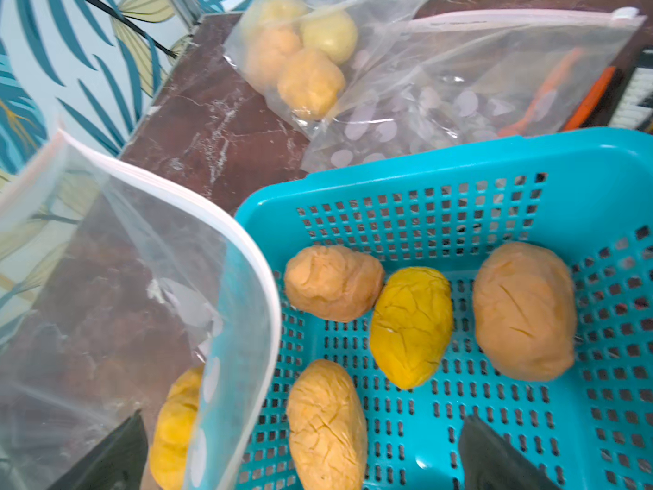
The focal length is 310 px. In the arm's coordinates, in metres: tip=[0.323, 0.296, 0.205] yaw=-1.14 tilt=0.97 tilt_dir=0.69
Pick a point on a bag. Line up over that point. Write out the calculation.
Bag: at (312, 32)
Spot straight below the gripper: (383, 423)
Error right in the image ≈ -0.033 m
Error up in the image ≈ 0.396 m
Image right, in the arm's axes = (cos(yaw), sin(yaw)) = (cos(-1.14), sin(-1.14)) = (0.418, -0.909)
Image up, in the arm's axes = (-sin(yaw), cos(yaw)) = (0.909, 0.418)
Move = error right · image right + error up · image up = -0.033 · (0.418, -0.909) + 0.396 · (0.909, 0.418) = (0.346, 0.196) m
Target = tip + move = (0.323, 0.296) + (0.346, 0.196) = (0.669, 0.492) m
Distance to move = √(0.346² + 0.196²) = 0.398 m
Lined up before moving (within 0.02 m)? 0.398 ≥ 0.02, so no
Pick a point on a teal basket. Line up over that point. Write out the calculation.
Teal basket: at (633, 430)
Spot straight below the gripper: (383, 423)
Error right in the image ≈ 0.140 m
Error up in the image ≈ 0.000 m
Image right, in the arm's axes = (cos(yaw), sin(yaw)) = (cos(-1.14), sin(-1.14)) = (0.418, -0.909)
Image up, in the arm's axes = (-sin(yaw), cos(yaw)) = (0.909, 0.418)
Move = error right · image right + error up · image up = 0.140 · (0.418, -0.909) + 0.000 · (0.909, 0.418) = (0.059, -0.127) m
Target = tip + move = (0.323, 0.296) + (0.059, -0.127) = (0.382, 0.169) m
Distance to move = √(0.059² + (-0.127)²) = 0.140 m
Lined up before moving (within 0.02 m)? 0.140 ≥ 0.02, so no
